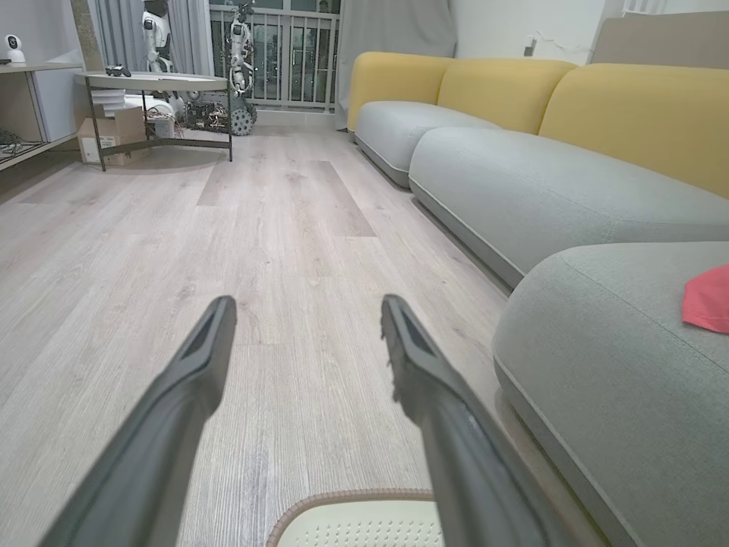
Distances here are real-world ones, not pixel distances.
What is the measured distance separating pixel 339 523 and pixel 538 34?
2.715 meters

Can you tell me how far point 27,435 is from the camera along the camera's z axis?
0.563 meters

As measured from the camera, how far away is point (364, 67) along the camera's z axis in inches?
105.89

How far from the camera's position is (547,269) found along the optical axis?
645mm

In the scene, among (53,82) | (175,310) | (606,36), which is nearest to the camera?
(175,310)

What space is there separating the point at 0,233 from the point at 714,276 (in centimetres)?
181.7

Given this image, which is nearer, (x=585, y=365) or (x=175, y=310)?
(x=585, y=365)

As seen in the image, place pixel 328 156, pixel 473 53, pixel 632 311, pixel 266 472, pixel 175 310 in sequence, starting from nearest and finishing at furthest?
1. pixel 632 311
2. pixel 266 472
3. pixel 175 310
4. pixel 328 156
5. pixel 473 53

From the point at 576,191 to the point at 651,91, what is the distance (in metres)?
0.706

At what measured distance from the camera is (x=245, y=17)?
2783 millimetres

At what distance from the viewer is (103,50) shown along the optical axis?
8.382 feet

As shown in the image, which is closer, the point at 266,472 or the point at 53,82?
the point at 266,472

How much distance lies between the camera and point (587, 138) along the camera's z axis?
1585 mm

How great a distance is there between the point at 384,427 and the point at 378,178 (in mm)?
1666

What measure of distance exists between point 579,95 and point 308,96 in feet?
8.760

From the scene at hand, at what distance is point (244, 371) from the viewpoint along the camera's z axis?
766 mm

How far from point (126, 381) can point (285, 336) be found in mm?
347

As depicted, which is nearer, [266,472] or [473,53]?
[266,472]

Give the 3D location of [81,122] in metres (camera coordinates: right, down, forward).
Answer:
(-1.492, -0.800, 1.743)

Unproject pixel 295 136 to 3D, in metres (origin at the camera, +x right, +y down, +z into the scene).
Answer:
(-0.586, -1.159, 3.042)

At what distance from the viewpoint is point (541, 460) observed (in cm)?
68.3

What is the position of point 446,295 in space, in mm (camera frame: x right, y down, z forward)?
(234, 61, 1128)

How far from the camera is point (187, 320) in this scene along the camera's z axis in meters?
0.876
